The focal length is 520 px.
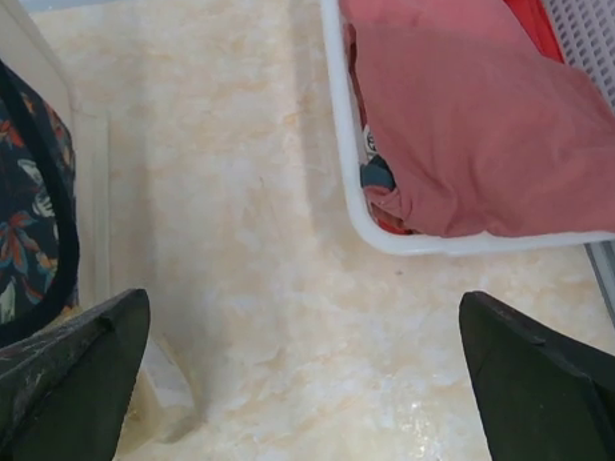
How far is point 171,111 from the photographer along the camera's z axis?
512 mm

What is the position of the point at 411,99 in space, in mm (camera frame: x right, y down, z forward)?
(79, -100, 394)

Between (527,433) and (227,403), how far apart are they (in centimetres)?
35.2

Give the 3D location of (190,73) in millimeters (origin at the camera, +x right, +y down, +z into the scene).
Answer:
(-118, -158, 526)

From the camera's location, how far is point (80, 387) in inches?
4.18

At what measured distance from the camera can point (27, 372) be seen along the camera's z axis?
0.087 meters

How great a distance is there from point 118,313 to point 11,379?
0.141 ft

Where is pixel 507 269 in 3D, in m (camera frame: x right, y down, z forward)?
(0.177, 0.035, 0.457)

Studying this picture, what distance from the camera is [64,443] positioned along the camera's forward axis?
0.326 ft

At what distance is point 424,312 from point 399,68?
0.203m

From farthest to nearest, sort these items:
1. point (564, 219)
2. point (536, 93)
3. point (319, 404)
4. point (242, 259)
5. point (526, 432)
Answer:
1. point (242, 259)
2. point (319, 404)
3. point (536, 93)
4. point (564, 219)
5. point (526, 432)

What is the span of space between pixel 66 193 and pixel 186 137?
16.8 cm

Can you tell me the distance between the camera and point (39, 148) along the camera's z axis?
33.8 centimetres

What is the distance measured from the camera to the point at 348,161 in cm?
37.7

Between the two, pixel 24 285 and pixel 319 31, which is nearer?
pixel 24 285

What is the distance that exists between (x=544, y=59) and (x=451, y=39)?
0.085m

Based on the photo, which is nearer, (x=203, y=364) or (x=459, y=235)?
(x=459, y=235)

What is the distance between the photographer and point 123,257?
1.525ft

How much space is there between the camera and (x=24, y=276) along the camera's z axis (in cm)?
34.3

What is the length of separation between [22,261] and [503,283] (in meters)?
0.375

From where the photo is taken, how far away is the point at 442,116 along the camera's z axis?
38.0 cm

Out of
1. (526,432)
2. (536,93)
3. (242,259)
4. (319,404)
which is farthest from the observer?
(242,259)

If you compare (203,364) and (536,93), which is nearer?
(536,93)
